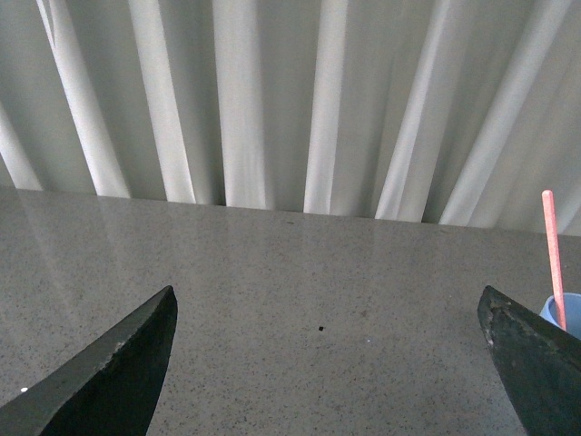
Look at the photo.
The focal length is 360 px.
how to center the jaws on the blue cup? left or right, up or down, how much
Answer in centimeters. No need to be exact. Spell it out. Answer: twenty-eight centimetres to the right, eighteen centimetres down
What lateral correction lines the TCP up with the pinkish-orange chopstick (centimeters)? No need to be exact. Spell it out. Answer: twenty centimetres to the right
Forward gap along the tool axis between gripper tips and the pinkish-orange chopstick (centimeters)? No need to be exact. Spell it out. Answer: nineteen centimetres
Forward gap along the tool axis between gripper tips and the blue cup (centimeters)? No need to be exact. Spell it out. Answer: twenty centimetres
